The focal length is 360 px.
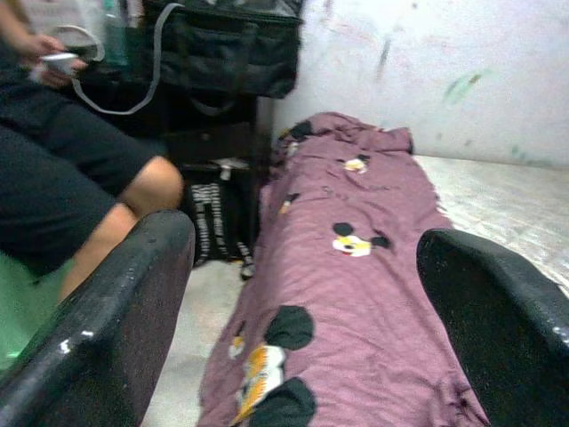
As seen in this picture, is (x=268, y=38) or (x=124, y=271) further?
(x=268, y=38)

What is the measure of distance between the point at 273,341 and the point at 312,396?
0.134 m

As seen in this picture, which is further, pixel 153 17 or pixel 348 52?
pixel 348 52

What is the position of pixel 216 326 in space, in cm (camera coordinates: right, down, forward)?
(-20.0, 33.6, 105.4)

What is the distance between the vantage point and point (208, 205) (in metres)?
1.204

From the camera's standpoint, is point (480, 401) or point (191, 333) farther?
point (191, 333)

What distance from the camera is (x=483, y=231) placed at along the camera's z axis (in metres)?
0.882

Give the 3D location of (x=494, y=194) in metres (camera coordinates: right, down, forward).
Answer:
(0.636, -0.050, 1.086)

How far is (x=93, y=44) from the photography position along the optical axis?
44.17 inches

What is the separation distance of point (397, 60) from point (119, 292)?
1.377 metres

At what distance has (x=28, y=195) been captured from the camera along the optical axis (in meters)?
0.594

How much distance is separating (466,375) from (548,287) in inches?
1.16

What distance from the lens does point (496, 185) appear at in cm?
115.0

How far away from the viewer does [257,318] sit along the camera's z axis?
0.695 meters

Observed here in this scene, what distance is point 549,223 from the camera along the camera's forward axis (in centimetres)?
95.1

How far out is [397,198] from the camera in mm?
952

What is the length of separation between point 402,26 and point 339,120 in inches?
14.49

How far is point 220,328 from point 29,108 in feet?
2.330

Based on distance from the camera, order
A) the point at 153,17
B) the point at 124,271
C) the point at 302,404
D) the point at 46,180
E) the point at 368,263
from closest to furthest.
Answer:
the point at 124,271
the point at 302,404
the point at 46,180
the point at 368,263
the point at 153,17

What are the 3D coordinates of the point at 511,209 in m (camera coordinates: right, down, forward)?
(0.636, -0.004, 1.004)

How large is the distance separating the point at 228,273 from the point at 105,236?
65.1 centimetres

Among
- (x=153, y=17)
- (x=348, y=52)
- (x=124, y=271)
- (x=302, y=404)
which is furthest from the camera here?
(x=348, y=52)

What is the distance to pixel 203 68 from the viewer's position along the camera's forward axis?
0.964 meters
